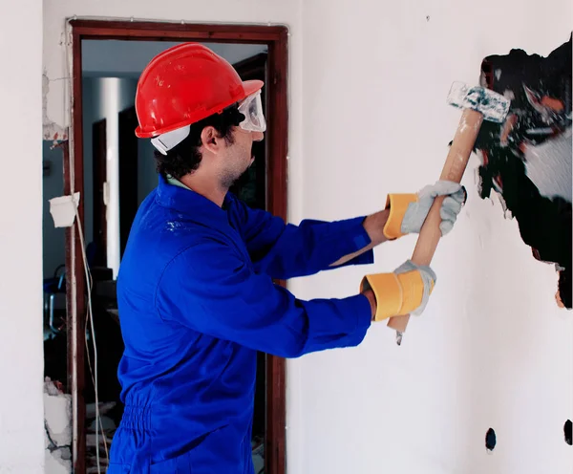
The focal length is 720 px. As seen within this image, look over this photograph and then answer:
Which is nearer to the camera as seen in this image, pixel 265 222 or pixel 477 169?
pixel 477 169

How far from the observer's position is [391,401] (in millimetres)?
2291

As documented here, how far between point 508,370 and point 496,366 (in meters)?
0.06

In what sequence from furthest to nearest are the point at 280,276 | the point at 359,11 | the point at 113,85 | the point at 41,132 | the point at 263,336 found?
the point at 113,85 > the point at 41,132 > the point at 359,11 > the point at 280,276 > the point at 263,336

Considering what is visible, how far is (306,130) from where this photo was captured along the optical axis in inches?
127

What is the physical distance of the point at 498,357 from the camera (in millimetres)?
1687

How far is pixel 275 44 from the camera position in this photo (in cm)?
331

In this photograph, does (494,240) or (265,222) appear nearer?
(494,240)

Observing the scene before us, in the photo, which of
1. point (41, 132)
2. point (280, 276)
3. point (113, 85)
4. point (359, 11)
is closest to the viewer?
point (280, 276)

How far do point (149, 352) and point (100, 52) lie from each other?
15.0ft

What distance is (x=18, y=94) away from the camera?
293cm

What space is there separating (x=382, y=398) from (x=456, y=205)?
930mm

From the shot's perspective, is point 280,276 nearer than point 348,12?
Yes

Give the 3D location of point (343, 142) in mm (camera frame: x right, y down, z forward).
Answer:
(212, -350, 2699)

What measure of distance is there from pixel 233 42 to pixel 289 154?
0.57 m

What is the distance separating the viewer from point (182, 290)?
1.56 metres

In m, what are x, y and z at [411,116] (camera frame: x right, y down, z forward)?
(0.36, -0.35, 2.12)

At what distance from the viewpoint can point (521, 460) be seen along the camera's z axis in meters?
1.60

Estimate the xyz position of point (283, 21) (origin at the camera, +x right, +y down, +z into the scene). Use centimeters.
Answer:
(-2, -98, 329)

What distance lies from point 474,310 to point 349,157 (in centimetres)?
99

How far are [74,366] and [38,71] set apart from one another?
1276 mm

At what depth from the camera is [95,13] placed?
10.3 ft

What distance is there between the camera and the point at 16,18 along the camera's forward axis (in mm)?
2896
